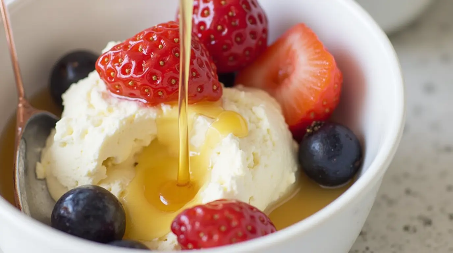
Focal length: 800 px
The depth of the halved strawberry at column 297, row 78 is 0.217 meters.
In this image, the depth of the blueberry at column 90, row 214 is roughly 0.181 meters.
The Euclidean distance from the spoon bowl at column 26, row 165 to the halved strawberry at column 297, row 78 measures 0.075 meters.
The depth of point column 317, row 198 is 0.211 meters.
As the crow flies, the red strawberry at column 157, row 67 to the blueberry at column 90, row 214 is 0.041 meters.
